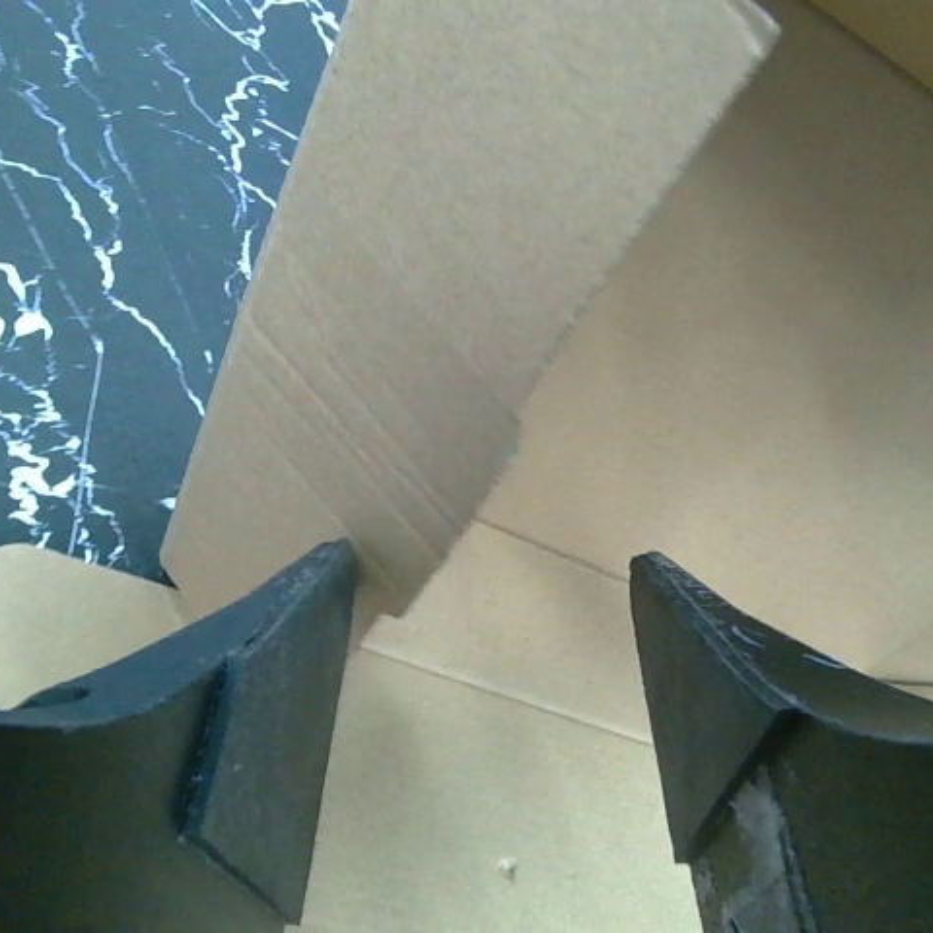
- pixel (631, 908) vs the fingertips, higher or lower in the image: lower
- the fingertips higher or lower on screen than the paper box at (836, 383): lower
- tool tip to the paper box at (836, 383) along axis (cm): 8.1
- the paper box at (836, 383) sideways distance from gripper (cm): right by 9.8
